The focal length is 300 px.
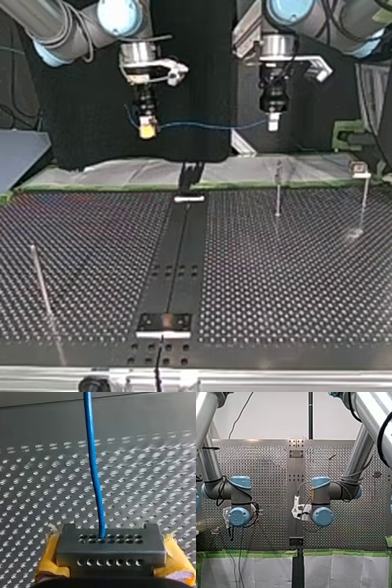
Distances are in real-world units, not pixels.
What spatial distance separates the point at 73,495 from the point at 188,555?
19.7 cm

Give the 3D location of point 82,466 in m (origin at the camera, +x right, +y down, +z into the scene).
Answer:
(-0.022, -0.033, 0.426)

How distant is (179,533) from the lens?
44.8cm

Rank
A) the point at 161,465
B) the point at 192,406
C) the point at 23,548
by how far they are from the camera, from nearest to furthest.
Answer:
the point at 192,406 < the point at 161,465 < the point at 23,548

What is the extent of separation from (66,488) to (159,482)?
133mm

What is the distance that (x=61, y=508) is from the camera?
450mm

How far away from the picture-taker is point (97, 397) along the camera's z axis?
397 millimetres

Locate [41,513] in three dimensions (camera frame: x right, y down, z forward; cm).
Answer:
(-8.4, 3.6, 45.5)

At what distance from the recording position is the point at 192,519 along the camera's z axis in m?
0.439

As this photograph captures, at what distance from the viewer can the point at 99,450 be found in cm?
41.7

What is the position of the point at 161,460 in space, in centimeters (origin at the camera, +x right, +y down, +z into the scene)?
(8.6, -4.1, 41.4)

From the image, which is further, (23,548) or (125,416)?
(23,548)

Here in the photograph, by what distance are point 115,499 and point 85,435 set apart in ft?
0.330

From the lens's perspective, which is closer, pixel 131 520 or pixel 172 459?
pixel 172 459

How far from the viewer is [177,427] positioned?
15.72 inches

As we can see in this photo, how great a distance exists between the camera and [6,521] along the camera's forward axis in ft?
1.525

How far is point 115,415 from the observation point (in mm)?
401

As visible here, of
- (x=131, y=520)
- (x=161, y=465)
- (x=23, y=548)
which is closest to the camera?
(x=161, y=465)

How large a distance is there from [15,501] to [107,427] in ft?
0.573

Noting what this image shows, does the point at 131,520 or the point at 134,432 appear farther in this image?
the point at 131,520

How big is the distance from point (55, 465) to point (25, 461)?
0.139 feet

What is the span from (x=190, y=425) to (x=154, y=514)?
5.23 inches

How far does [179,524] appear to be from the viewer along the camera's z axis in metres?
0.443
